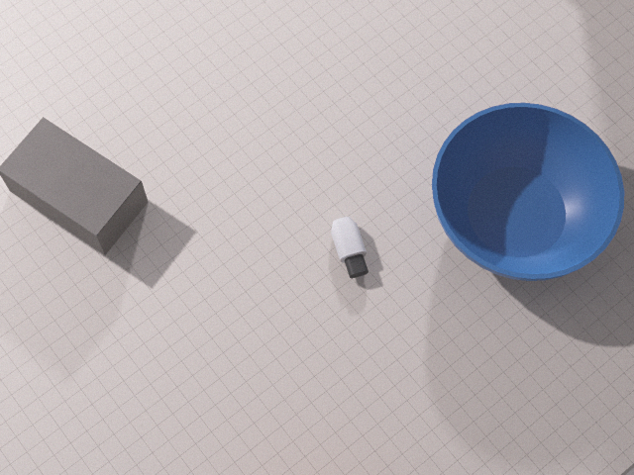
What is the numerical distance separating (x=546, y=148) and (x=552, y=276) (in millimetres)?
101

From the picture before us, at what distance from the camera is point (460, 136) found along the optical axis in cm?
69.6

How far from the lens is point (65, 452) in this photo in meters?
0.654

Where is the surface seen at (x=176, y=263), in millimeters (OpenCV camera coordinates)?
(-89, 17, 699)

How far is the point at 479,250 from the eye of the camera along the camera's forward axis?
0.695 meters

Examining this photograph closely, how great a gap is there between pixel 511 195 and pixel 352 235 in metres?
0.110

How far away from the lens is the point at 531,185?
71.9cm

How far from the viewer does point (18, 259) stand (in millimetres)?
698

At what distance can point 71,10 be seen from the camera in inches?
30.17

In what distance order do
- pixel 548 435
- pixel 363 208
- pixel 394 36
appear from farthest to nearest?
pixel 394 36 → pixel 363 208 → pixel 548 435

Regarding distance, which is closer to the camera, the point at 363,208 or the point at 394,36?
the point at 363,208

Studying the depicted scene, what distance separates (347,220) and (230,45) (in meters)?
0.156

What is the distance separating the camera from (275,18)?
2.516 ft

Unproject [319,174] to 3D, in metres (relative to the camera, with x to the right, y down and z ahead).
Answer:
(0.002, -0.041, 0.724)

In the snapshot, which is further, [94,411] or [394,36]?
[394,36]

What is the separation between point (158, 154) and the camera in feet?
2.384

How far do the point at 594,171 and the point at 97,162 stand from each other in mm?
314
